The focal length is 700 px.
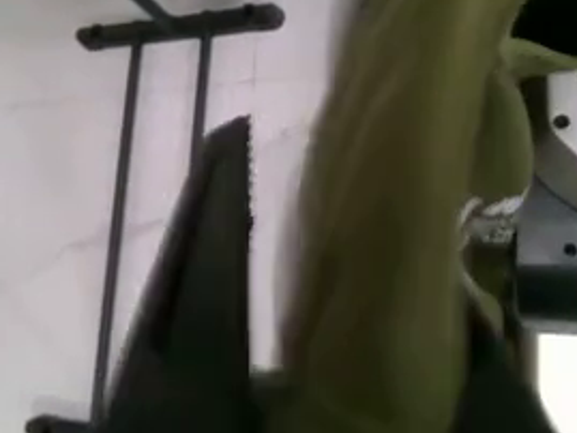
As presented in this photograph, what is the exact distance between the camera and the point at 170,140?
4.034 feet

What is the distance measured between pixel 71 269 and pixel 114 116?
29.1cm

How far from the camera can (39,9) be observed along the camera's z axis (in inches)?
54.63

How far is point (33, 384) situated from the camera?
1.235m

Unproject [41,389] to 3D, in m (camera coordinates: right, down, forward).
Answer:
(-0.439, 0.306, 1.228)

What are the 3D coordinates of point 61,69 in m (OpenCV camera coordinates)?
(-0.451, -0.292, 1.337)

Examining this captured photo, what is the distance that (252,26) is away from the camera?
1.200 metres

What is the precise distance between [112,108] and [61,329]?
41.5 cm

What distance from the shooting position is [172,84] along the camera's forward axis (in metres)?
1.249

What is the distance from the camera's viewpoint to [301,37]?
3.904 feet

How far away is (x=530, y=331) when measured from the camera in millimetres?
325

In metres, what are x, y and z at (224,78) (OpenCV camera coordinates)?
(-0.115, -0.246, 1.220)

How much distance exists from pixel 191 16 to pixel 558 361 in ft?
3.446

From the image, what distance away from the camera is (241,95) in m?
1.204

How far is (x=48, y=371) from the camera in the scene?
4.038ft
